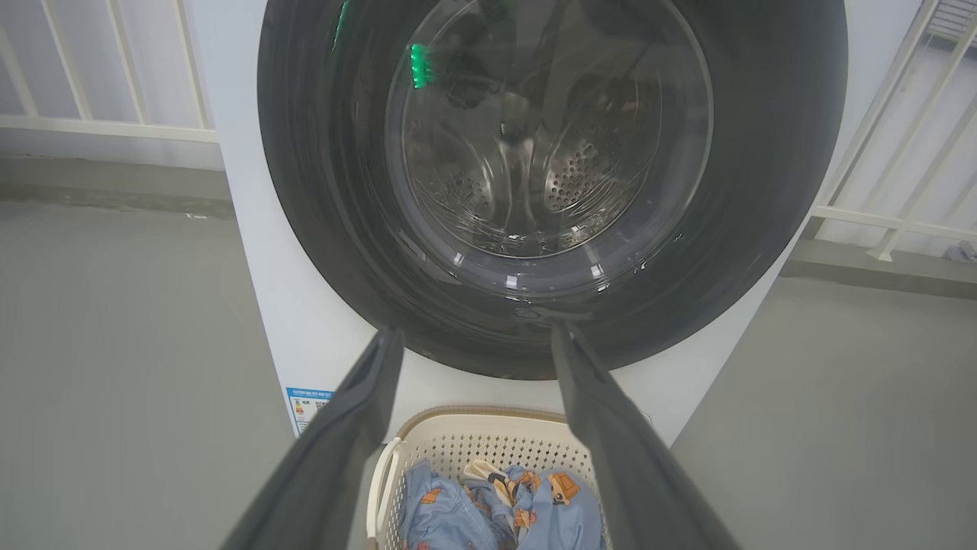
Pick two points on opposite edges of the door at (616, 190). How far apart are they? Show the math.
Physical size ≈ 45.7 cm
Edges: (275, 190), (817, 190)
Size in pixels = 817 - 275 = 542 px
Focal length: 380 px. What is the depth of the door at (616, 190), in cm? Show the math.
Distance from the camera = focal length * physical size / size in pixels = 380 * 45.7 / 542 = 32.0 cm
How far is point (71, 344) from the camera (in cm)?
66.1
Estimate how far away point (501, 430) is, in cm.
50.6
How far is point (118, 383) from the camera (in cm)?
60.7
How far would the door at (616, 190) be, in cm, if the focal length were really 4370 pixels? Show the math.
Distance from the camera = focal length * physical size / size in pixels = 4370 * 45.7 / 542 = 368.5 cm
